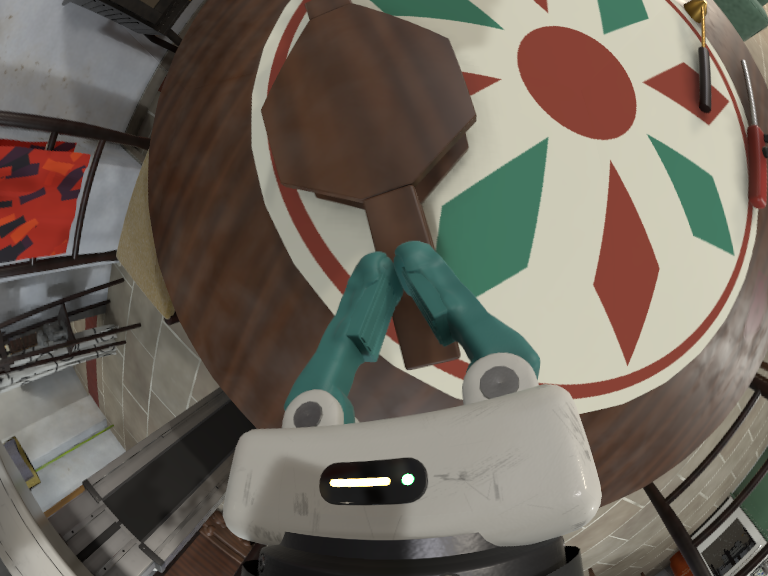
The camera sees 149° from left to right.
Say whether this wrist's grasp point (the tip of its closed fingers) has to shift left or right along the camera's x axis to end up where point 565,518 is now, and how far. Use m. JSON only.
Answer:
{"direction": "right", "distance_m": 0.020}

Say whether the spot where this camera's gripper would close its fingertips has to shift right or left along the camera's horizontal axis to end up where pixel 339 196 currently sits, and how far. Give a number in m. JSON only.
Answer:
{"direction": "left", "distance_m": 0.030}

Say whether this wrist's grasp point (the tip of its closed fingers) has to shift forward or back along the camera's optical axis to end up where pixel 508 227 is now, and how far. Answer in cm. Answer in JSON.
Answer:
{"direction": "forward", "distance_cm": 7.6}

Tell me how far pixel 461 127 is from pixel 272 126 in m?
0.12

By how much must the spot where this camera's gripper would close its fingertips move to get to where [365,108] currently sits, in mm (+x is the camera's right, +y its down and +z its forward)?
(-17, -97, 27)

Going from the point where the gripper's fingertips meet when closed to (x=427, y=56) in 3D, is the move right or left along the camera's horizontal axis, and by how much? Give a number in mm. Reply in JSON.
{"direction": "right", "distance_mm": 21}

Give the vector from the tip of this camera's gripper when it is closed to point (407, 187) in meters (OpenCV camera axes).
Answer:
(0.006, -0.042, 0.019)

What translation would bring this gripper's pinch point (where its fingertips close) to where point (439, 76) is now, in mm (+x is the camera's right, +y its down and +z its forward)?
(27, -117, 17)

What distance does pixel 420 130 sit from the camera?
5.54 inches

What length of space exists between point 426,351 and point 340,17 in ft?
0.83

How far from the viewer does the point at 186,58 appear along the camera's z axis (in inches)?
8.76

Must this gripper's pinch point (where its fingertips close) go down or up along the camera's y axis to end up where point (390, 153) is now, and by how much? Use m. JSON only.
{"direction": "up", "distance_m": 0.063}

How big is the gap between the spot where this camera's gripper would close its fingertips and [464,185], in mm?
114

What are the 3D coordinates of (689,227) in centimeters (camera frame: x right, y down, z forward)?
(28.6, -5.7, 16.0)

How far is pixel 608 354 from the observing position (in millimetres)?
196

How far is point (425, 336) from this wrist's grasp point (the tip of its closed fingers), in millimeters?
37

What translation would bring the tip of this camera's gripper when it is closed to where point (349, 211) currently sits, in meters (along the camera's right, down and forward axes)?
(-0.032, -0.050, 0.095)

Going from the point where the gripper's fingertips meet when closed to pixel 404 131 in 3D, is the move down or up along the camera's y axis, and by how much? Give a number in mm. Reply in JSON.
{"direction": "up", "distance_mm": 76}

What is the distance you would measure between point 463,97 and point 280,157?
115 millimetres

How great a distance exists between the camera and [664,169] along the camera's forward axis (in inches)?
6.24
